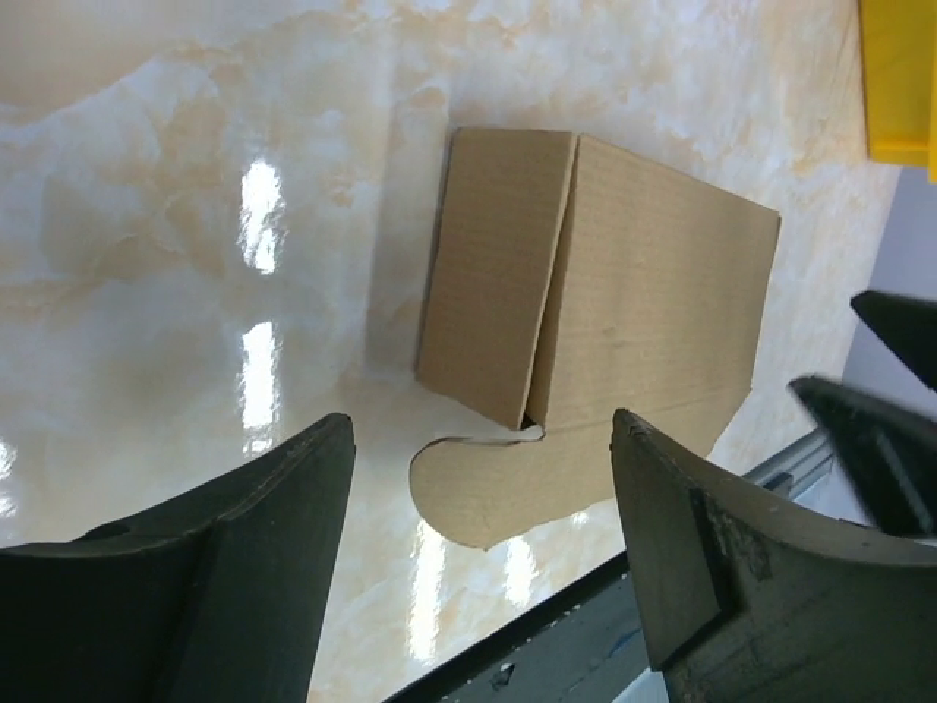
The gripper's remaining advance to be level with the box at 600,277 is 5.4 cm.
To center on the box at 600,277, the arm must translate right.
